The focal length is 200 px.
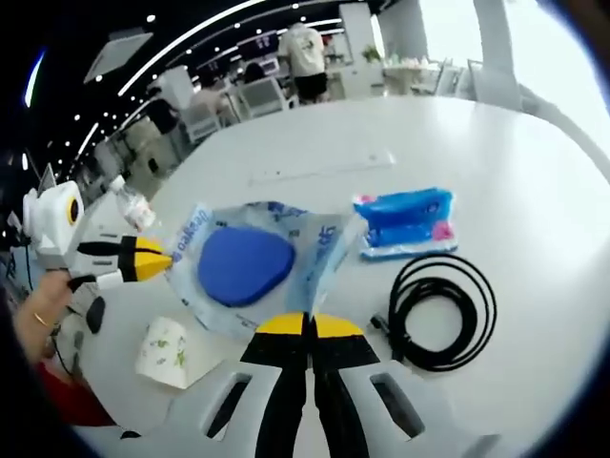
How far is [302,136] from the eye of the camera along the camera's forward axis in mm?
525

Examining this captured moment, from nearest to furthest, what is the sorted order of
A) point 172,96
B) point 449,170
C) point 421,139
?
point 449,170 < point 421,139 < point 172,96

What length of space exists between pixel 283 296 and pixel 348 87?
9.745ft

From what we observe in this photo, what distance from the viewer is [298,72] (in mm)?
1908

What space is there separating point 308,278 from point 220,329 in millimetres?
93

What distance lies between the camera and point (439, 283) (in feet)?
0.569

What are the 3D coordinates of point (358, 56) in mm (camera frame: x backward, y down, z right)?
(-3497, -4061, 1202)

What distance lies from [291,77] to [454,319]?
268.9 cm

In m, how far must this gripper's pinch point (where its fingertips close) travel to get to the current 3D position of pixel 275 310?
0.036

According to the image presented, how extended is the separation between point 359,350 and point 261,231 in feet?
0.445

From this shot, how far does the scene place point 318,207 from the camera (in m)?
0.309

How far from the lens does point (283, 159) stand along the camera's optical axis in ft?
1.472

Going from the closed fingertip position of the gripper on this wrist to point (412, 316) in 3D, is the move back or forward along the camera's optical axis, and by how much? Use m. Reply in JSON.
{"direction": "forward", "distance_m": 0.041}

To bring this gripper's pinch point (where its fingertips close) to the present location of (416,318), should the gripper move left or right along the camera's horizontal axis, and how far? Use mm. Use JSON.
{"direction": "right", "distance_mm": 95}

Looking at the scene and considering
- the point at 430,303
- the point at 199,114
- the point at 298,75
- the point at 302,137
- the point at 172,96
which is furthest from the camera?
the point at 172,96

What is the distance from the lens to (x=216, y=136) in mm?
820

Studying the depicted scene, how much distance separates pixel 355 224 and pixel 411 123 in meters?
0.514

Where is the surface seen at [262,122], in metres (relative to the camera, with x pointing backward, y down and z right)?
(-0.763, -0.436, -0.196)

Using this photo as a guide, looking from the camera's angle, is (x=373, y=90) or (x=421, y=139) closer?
(x=421, y=139)

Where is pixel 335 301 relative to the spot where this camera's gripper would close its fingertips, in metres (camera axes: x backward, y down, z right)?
(-0.074, 0.025, 0.017)

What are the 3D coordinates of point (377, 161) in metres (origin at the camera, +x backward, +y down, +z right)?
(-0.361, -0.123, 0.133)

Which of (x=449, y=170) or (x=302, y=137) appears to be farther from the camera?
(x=302, y=137)

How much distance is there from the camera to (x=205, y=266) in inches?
6.87

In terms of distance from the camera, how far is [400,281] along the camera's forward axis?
7.56 inches

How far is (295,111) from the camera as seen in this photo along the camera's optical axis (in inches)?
30.06

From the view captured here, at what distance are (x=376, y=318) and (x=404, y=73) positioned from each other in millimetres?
3695

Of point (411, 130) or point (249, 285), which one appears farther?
point (411, 130)
